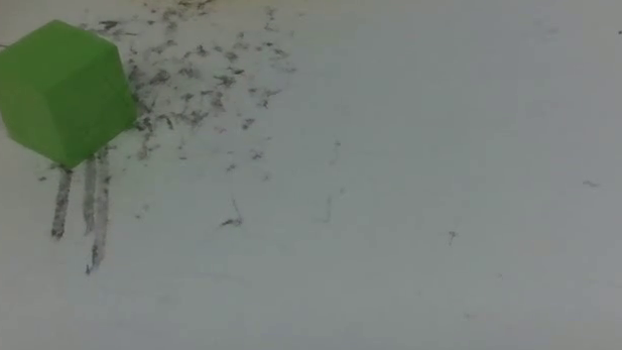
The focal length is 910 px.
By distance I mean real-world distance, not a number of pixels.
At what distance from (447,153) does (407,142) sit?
0.050ft

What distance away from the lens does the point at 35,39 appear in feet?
1.07

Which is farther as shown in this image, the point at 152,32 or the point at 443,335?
the point at 152,32

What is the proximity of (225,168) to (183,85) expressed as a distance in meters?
0.06

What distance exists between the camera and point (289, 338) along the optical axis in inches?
10.27

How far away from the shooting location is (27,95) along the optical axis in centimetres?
31.2

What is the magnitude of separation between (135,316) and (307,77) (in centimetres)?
12.9

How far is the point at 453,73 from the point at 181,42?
0.11 meters

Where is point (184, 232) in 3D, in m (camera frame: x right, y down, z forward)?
(-0.041, 0.019, 0.298)

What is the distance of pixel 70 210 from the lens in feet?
1.02

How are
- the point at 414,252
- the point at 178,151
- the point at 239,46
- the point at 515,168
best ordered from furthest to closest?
the point at 239,46
the point at 178,151
the point at 515,168
the point at 414,252

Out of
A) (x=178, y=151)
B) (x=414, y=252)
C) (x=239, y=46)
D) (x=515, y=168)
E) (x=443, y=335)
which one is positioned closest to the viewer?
(x=443, y=335)

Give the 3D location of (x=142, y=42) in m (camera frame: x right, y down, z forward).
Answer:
(-0.070, -0.055, 0.388)

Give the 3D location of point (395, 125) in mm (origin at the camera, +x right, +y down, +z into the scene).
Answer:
(31, -18, 330)

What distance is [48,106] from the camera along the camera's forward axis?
12.17 inches

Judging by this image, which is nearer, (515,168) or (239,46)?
(515,168)

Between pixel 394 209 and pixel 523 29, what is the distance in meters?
0.12

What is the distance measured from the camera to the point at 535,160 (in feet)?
1.01

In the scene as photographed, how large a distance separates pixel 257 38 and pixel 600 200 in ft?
0.52

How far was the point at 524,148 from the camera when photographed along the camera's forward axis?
1.031 feet

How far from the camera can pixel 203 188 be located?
31.4cm

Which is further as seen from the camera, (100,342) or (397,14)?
(397,14)

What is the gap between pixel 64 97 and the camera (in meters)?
0.31
